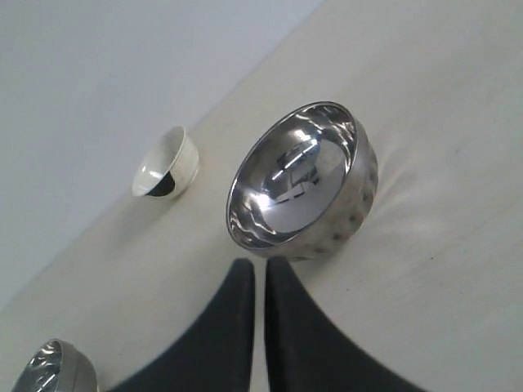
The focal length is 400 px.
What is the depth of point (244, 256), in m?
0.412
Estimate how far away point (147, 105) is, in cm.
69.4
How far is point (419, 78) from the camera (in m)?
0.372
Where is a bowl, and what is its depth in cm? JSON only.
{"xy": [302, 193], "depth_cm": 33.8}
